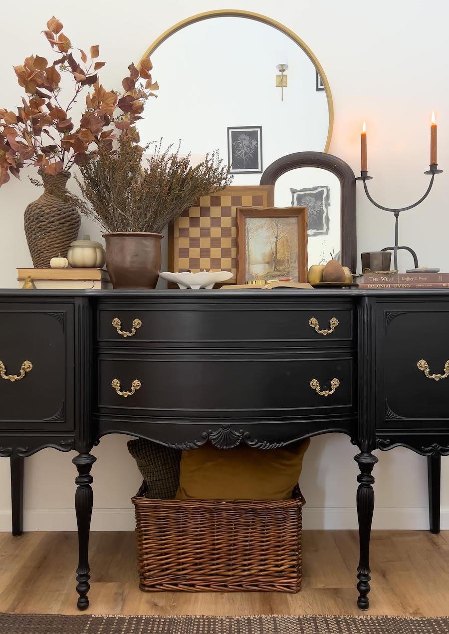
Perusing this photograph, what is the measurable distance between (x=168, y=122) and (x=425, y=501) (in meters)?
1.77

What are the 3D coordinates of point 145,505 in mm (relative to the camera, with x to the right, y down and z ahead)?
(-247, 591, 1552)

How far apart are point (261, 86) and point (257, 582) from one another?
5.59ft

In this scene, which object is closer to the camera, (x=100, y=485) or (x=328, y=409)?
(x=328, y=409)

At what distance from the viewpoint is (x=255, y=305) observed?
53.1 inches

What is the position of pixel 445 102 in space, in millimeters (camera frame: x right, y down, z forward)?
(835, -810, 1871)

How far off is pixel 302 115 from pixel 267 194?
0.34 m

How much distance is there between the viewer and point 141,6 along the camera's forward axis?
1.85m

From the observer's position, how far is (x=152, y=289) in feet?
5.03

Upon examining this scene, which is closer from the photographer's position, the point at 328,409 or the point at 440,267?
the point at 328,409

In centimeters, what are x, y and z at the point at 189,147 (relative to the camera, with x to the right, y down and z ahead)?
(-13, -63, 183)

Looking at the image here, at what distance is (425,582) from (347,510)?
0.40m

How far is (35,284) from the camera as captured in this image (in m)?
1.57

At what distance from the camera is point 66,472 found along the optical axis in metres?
1.96

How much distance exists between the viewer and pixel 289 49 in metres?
1.83

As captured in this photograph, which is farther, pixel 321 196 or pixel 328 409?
pixel 321 196

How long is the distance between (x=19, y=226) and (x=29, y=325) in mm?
694

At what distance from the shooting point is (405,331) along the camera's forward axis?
1.39m

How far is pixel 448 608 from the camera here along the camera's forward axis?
4.77 ft

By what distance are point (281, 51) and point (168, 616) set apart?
192cm

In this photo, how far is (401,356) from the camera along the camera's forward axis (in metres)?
1.39
